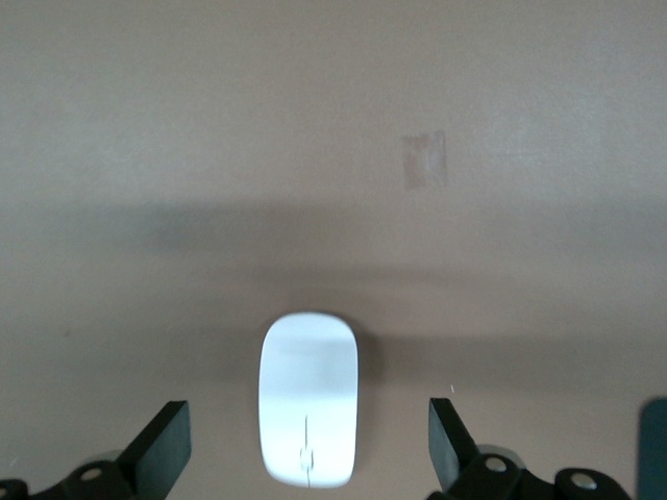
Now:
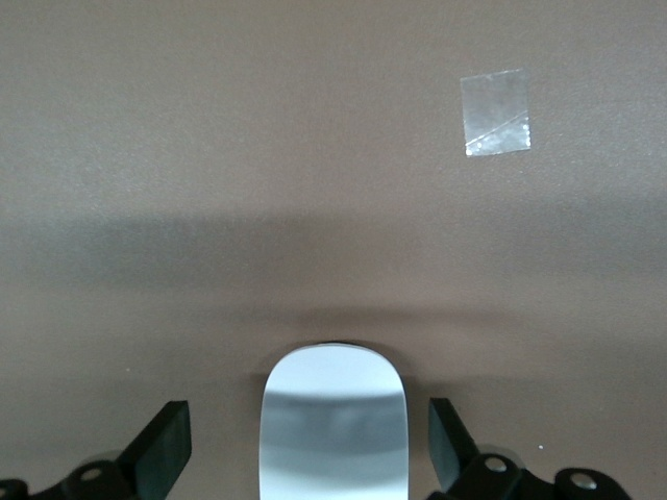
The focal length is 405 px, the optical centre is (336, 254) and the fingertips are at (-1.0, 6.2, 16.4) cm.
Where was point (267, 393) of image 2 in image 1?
[264, 344]
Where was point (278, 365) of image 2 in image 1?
[273, 326]
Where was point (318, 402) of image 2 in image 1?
[299, 350]
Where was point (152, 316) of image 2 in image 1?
[179, 281]
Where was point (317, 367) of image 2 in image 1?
[301, 327]
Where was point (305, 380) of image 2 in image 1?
[293, 336]
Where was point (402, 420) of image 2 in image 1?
[354, 361]
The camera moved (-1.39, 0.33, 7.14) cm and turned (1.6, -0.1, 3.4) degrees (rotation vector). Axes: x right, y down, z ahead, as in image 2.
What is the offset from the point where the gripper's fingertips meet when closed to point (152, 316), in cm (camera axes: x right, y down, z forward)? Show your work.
Match in image 1: (179, 281)
Lens distortion: small
Without the rotation = (179, 281) rotated by (-1.6, 0.1, -3.4) degrees = (182, 302)
Shift in x = 182 - 152 = 30 px
Pixels from centre = 182 - 336 = -154 px
Depth = (focal length * move right - pixels from centre * move ahead) / shift = (405 * (-1.39) - (-154) * 7.14) / 30 = (-562.95 - (-1099.56)) / 30 = 536.61 / 30 = 17.9 cm
Right of the camera = (x - centre x) * depth / focal length = (152 - 336) * 17.9 / 405 = -8.1 cm
Down from the camera = (y - centre y) * depth / focal length = (316 - 254) * 17.9 / 405 = 2.7 cm
Offset = (right, down, depth) - fingertips = (-8.1, 2.7, 17.9) - (-1.0, 6.2, 16.4) = (-7.1, -3.5, 1.5) cm
Between the fingers? no
